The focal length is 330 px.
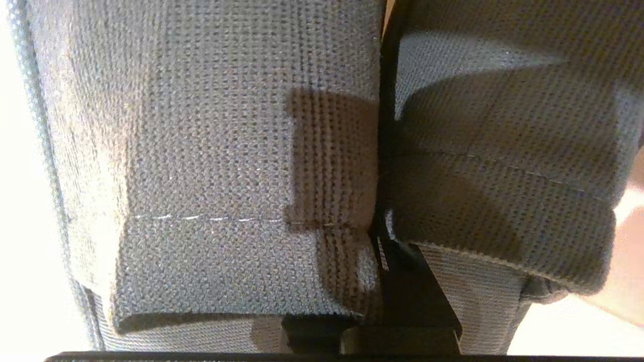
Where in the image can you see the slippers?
(212, 166)

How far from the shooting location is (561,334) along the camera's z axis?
250mm
